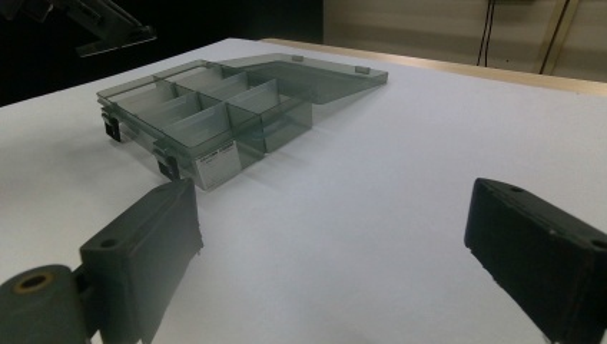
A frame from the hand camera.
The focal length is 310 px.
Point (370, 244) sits 7.3 inches from the camera.
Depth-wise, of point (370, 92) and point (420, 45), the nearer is point (370, 92).
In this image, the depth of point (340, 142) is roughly 11.0 inches.
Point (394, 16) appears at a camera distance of 57.3 inches.
